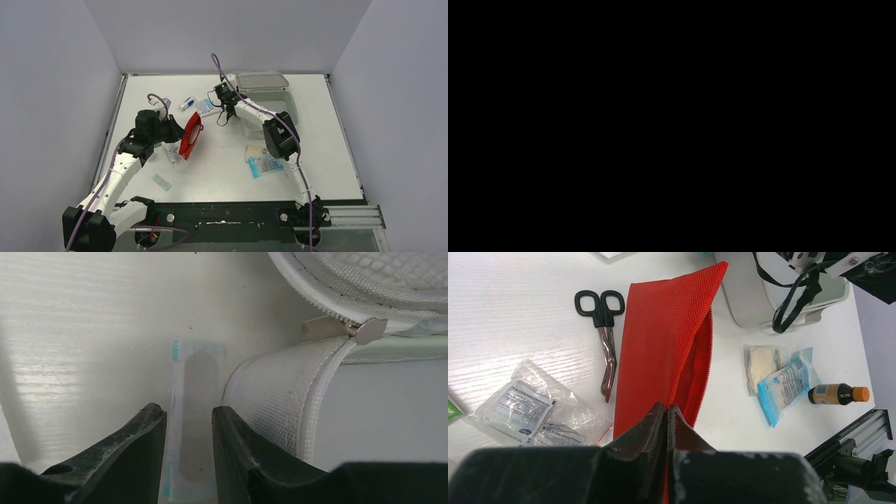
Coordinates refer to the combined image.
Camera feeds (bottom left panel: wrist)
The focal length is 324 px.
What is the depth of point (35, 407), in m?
0.16
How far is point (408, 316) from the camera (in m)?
0.11
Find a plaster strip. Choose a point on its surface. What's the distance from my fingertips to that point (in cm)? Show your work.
Where the fingertips would meet: pixel (188, 411), depth ≈ 14.9 cm
Plaster strip: pixel (197, 370), depth ≈ 18.7 cm
Forward = object depth - fingertip depth = 18.7 - 14.9 = 3.8 cm
Right of the fingertips ≈ 0.5 cm
Down from the fingertips ≈ -1.9 cm
Straight-line distance = √(forward² + right² + down²) = √(3.8² + 0.5² + (-1.9)²) = 4.3 cm
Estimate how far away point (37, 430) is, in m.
0.16
